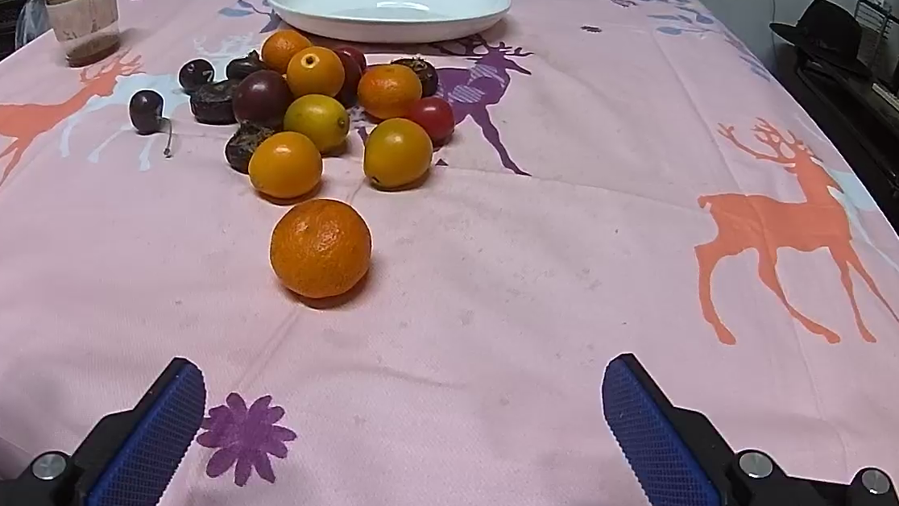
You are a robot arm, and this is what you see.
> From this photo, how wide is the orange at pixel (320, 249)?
4.3 cm
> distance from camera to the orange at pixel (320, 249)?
19.9 cm
